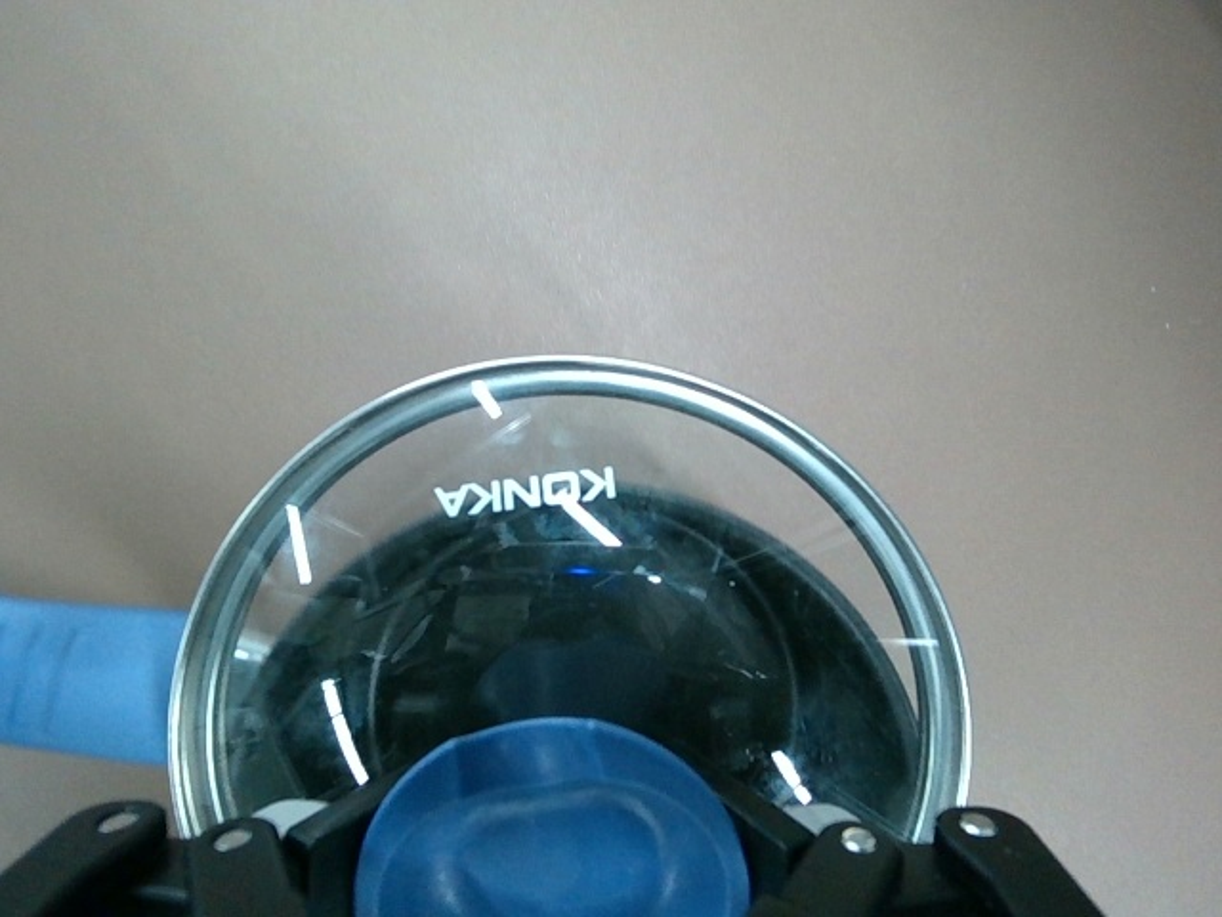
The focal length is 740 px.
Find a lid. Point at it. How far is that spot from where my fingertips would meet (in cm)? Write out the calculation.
Where the fingertips would meet: at (570, 746), depth: about 16.4 cm
Lid: at (554, 535), depth: about 16.4 cm
Forward = object depth - fingertip depth = 16.4 - 16.4 = 0.0 cm
Right of the fingertips: about -0.3 cm
Down from the fingertips: about -4.7 cm
Straight-line distance = sqrt(forward^2 + right^2 + down^2) = sqrt(0.0^2 + (-0.3)^2 + (-4.7)^2) = 4.7 cm
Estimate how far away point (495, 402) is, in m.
0.165
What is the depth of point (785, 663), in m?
0.163
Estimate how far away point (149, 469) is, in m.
0.251
